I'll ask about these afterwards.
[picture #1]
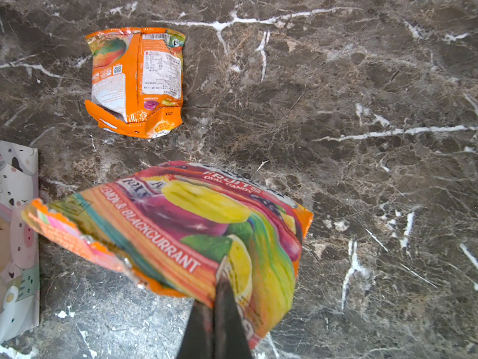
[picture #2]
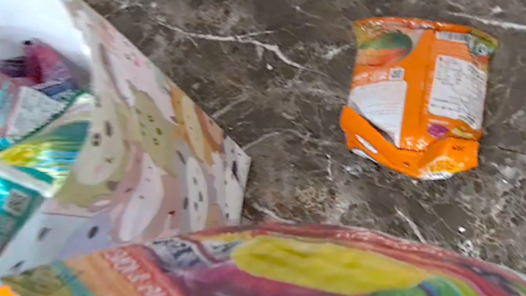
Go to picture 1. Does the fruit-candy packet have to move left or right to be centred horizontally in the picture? right
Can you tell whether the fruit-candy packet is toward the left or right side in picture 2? right
